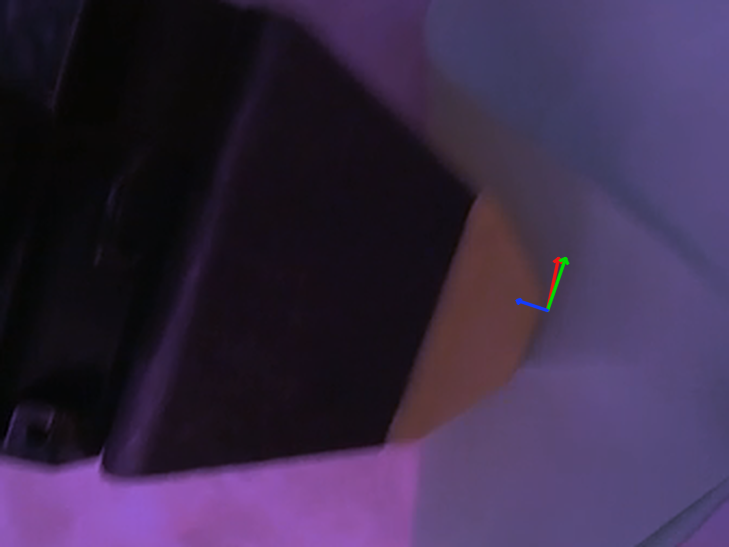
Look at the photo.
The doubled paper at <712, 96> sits 137 mm from the camera.
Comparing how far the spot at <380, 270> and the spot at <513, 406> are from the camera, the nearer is the spot at <380, 270>.
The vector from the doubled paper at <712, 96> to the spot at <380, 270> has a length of 69 mm.
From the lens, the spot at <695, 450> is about 129 mm away.
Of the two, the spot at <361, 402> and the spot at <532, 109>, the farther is the spot at <532, 109>.
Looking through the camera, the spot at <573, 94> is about 149 mm away.
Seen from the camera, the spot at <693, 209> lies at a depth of 135 mm.
